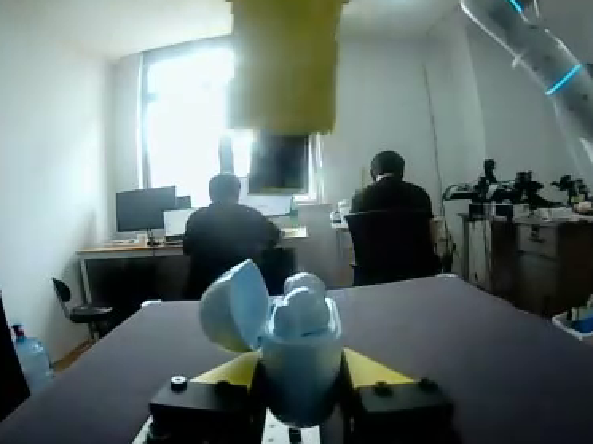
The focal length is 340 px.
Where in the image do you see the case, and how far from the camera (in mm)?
(298,354), 82 mm

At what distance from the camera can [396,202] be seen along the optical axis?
168.1cm

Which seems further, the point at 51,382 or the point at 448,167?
the point at 448,167

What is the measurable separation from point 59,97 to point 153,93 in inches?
37.76

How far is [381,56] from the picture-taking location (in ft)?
8.870

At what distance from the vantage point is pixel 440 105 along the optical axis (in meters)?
2.728

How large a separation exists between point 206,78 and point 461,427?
300.6 cm

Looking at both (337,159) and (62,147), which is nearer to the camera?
(62,147)

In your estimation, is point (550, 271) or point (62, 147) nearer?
point (550, 271)

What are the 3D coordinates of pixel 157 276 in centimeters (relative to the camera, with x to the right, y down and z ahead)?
(-107.4, 41.5, 240.7)

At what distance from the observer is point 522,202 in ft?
5.464

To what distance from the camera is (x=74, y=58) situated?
6.582 feet

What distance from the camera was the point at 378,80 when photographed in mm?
2719

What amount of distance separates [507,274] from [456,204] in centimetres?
93.6

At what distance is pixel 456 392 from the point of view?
265mm

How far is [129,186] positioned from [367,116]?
2167 mm

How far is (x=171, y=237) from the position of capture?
2229 mm

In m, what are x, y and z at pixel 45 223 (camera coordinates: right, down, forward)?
(-1.661, 0.006, 1.768)
